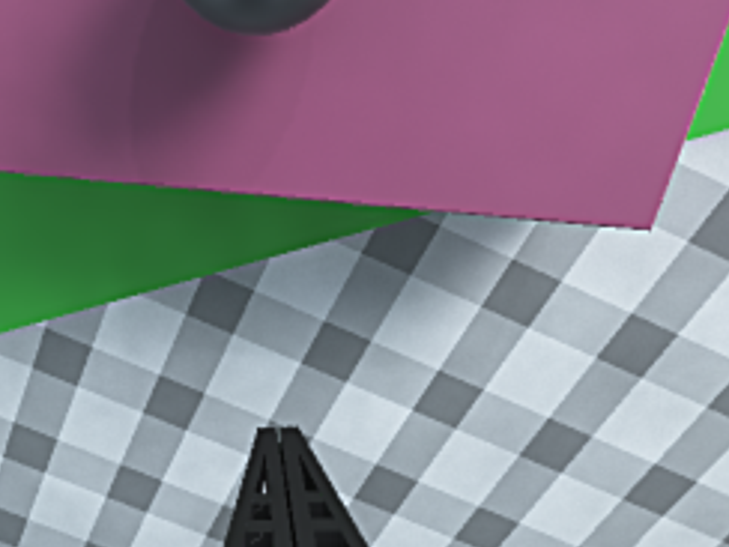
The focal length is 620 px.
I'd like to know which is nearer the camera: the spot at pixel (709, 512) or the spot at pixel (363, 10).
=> spot at pixel (363, 10)
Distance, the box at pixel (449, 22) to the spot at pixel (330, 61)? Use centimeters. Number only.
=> 2.9
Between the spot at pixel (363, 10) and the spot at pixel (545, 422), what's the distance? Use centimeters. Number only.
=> 18.2
